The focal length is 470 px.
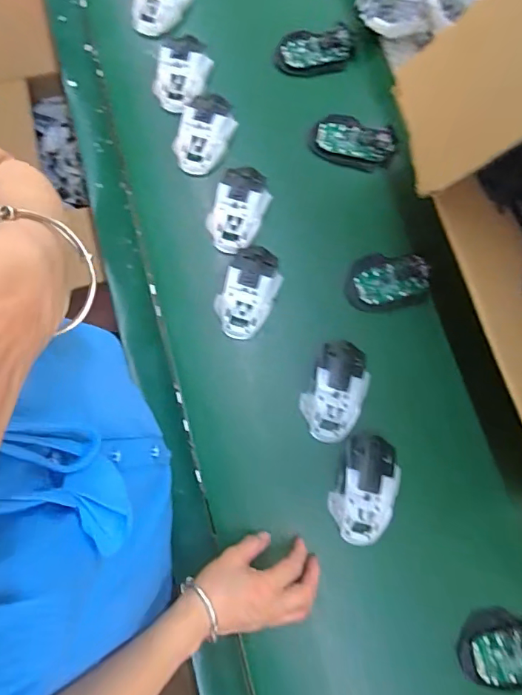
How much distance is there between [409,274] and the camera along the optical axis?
1.937ft

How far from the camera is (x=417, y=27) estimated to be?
64.8cm

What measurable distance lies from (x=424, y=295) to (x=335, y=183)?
0.189 m

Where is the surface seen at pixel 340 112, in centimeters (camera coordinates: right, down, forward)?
(10.8, -32.0, 63.4)

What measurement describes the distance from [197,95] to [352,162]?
229mm

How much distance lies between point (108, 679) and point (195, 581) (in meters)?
0.110

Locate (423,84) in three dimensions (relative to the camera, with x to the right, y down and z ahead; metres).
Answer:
(0.162, -0.263, 0.466)

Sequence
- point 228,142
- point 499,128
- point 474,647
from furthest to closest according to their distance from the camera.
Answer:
point 228,142 → point 474,647 → point 499,128

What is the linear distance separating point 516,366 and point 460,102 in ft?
0.847

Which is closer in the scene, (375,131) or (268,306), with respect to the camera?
(268,306)

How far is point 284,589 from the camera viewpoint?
0.478 m

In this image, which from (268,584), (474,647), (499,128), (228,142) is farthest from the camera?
(228,142)

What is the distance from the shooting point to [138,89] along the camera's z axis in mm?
644

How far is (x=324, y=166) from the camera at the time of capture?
2.053 feet

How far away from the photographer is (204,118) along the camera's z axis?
1.955ft

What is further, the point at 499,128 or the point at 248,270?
the point at 248,270

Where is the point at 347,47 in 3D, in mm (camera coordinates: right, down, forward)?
(122, -423, 655)

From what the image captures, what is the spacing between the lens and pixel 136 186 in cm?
65.3

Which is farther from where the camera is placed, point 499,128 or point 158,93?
point 158,93

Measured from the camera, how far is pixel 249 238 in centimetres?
58.6

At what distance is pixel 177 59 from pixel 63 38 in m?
0.189

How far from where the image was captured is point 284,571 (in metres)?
0.479

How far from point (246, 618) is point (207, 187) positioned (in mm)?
500
